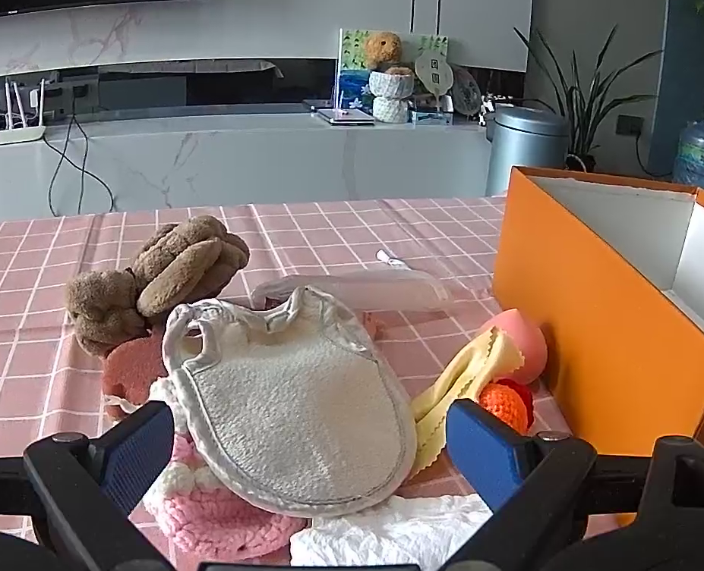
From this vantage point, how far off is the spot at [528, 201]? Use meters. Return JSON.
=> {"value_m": 0.42}
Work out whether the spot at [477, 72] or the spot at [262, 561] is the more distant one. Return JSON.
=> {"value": "spot at [477, 72]"}
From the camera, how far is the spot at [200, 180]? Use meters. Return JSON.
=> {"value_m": 1.61}
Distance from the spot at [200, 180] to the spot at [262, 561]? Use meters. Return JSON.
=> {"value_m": 1.50}
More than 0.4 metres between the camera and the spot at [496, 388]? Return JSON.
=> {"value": false}
